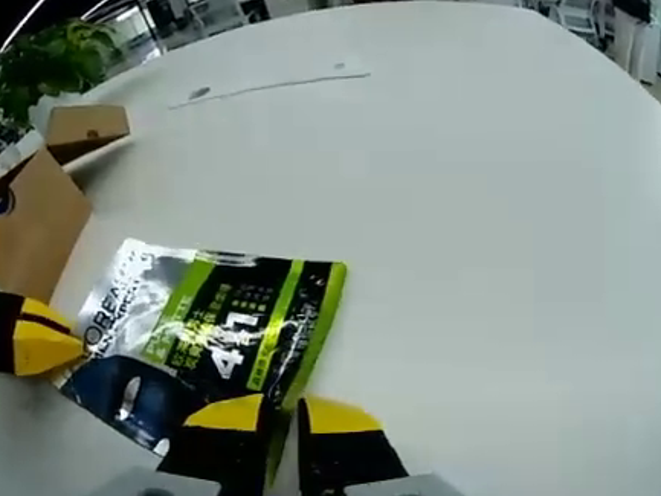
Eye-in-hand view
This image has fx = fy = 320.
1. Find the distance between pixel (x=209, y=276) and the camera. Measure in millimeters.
171
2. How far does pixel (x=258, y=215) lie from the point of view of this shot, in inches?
8
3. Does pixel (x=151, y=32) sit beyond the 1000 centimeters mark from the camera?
no
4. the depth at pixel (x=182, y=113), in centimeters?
38
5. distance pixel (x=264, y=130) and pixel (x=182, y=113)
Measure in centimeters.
18
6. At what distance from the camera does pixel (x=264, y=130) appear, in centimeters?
28
